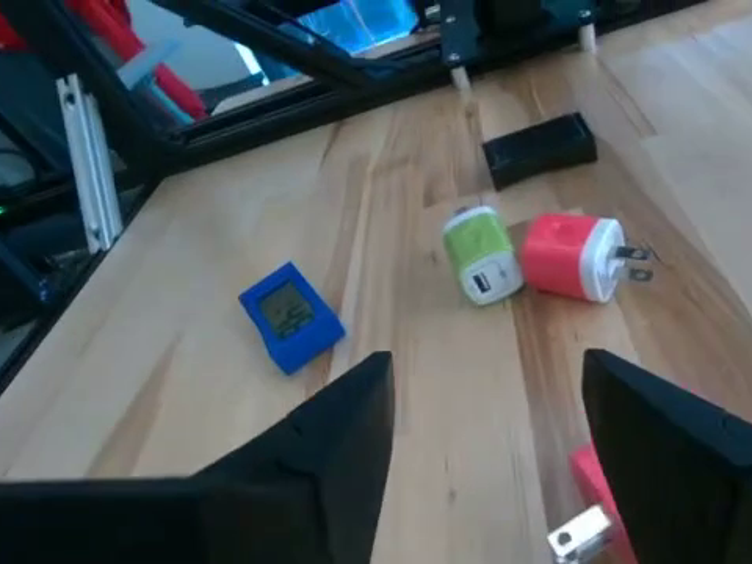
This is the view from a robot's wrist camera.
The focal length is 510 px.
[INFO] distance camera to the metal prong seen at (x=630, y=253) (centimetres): 19.9
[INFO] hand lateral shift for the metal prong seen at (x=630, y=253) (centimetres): 6.0 to the right
